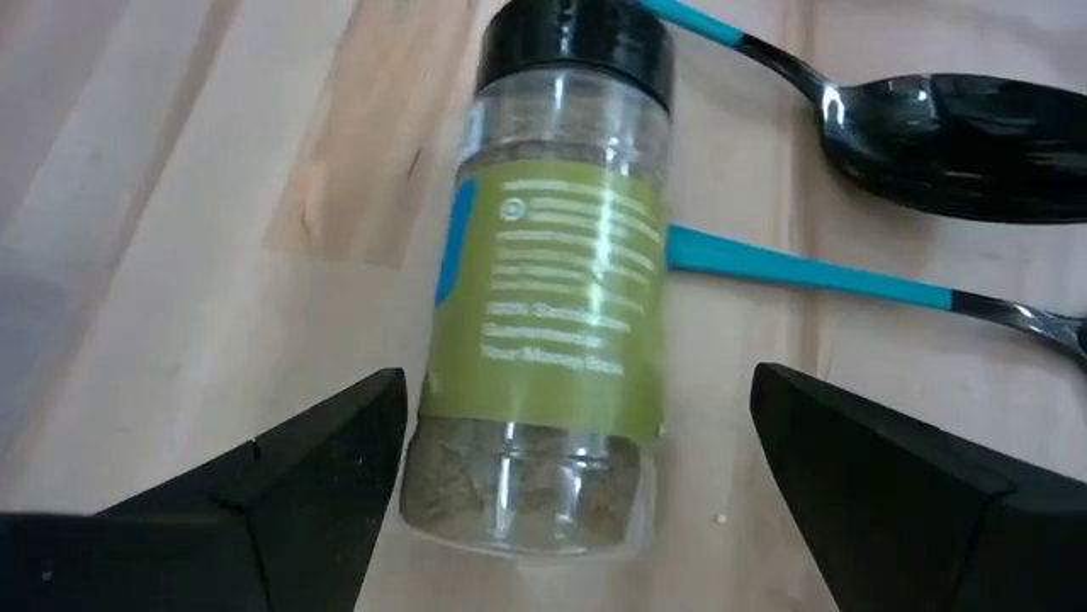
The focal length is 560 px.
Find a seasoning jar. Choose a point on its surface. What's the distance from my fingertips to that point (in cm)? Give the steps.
Where the fingertips would meet: at (591, 402), depth ≈ 10.9 cm
Seasoning jar: at (540, 405), depth ≈ 9.1 cm
Forward = object depth - fingertip depth = 9.1 - 10.9 = -1.8 cm
Right of the fingertips ≈ -1.0 cm
Down from the fingertips ≈ -0.2 cm
Total distance = sqrt(forward^2 + right^2 + down^2) = sqrt((-1.8)^2 + (-1.0)^2 + (-0.2)^2) = 2.1 cm
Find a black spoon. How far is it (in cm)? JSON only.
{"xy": [960, 143], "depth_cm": 12.3}
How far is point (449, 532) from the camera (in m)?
0.089
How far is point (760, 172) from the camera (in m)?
0.147
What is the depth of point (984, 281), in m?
0.130
